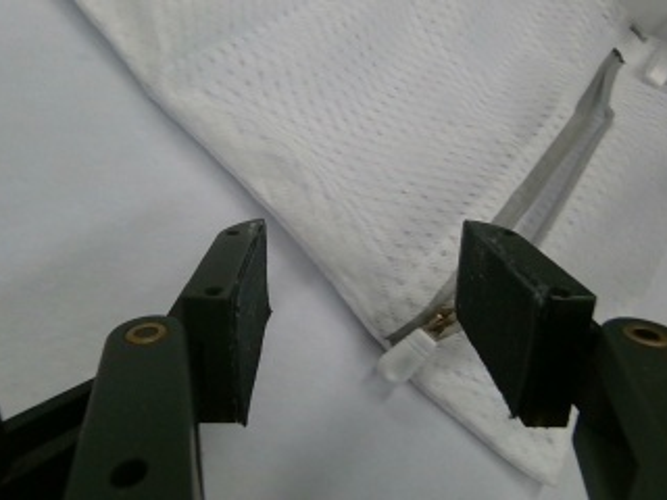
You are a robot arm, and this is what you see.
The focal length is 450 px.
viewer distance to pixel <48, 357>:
11.3 cm
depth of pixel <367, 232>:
16.3 cm
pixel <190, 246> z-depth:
13.6 cm
